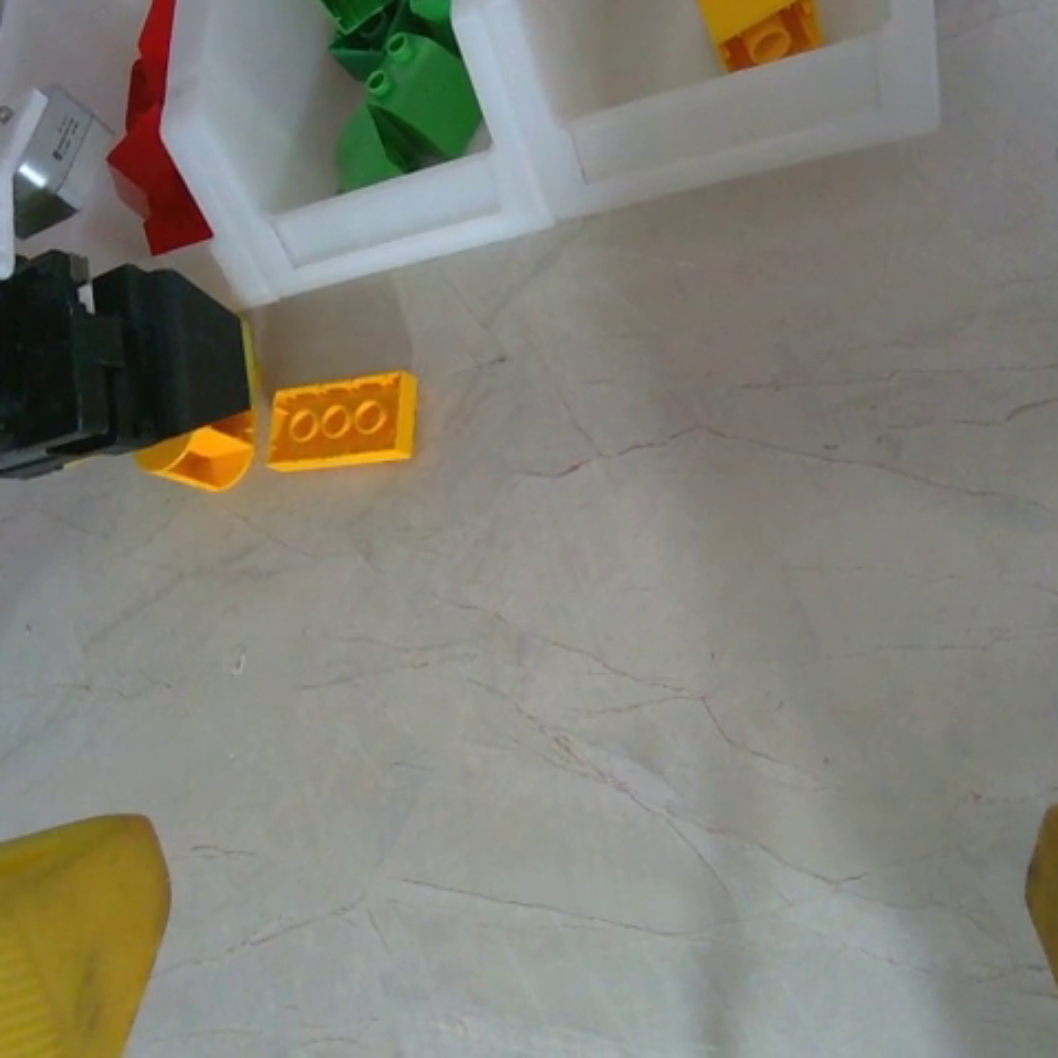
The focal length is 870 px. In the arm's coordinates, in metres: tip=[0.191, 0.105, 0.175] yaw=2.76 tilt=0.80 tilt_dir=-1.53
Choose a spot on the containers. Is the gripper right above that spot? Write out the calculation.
Containers: at (384, 221)
Where the gripper would land: (829, 793)
Error right in the image ≈ -0.131 m
Error up in the image ≈ 0.193 m
Image right, in the arm's axes = (cos(yaw), sin(yaw)) = (cos(2.76), sin(2.76)) = (-0.928, 0.372)
Image up, in the arm's axes = (-sin(yaw), cos(yaw)) = (-0.372, -0.928)
Move = error right × image right + error up × image up = -0.131 × (-0.928, 0.372) + 0.193 × (-0.372, -0.928) = (0.050, -0.228) m
New position = tip + move = (0.191, 0.105) + (0.050, -0.228) = (0.241, -0.123) m
Length of the move = √(0.050² + (-0.228)²) = 0.233 m
Lined up (within 0.02 m)? 0.233 ≥ 0.02, so no
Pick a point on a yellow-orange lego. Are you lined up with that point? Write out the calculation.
Yellow-orange lego: at (197, 457)
Where the gripper would land: (829, 793)
Error right in the image ≈ -0.228 m
Error up in the image ≈ 0.125 m
Image right, in the arm's axes = (cos(yaw), sin(yaw)) = (cos(2.76), sin(2.76)) = (-0.928, 0.372)
Image up, in the arm's axes = (-sin(yaw), cos(yaw)) = (-0.372, -0.928)
Move = error right × image right + error up × image up = -0.228 × (-0.928, 0.372) + 0.125 × (-0.372, -0.928) = (0.165, -0.201) m
New position = tip + move = (0.191, 0.105) + (0.165, -0.201) = (0.356, -0.096) m
Length of the move = √(0.165² + (-0.201)²) = 0.260 m
Lined up (within 0.02 m)? 0.260 ≥ 0.02, so no
